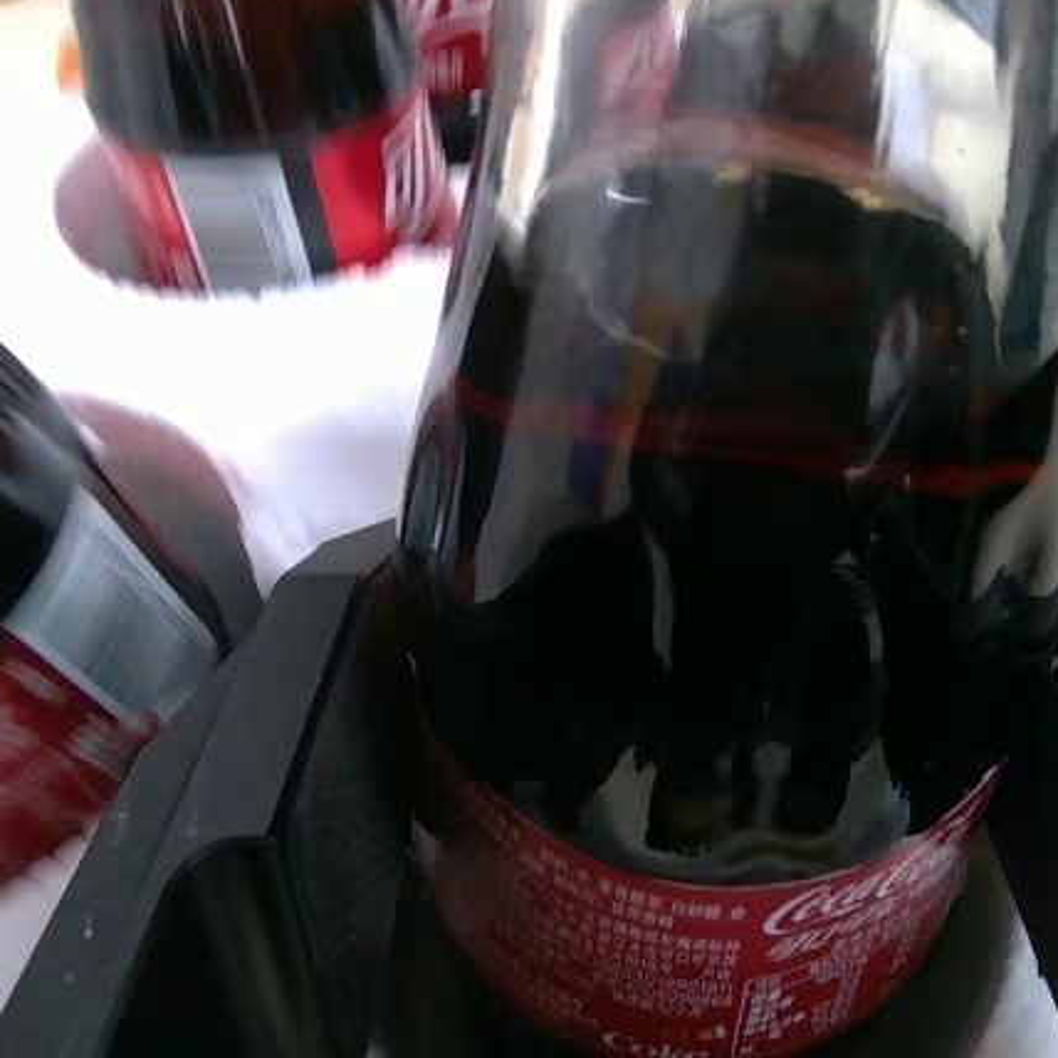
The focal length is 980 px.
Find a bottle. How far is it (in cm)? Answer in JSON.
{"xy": [250, 55], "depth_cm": 11.9}
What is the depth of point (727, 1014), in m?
0.07
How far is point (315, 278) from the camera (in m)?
0.13
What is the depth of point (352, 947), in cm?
7.1
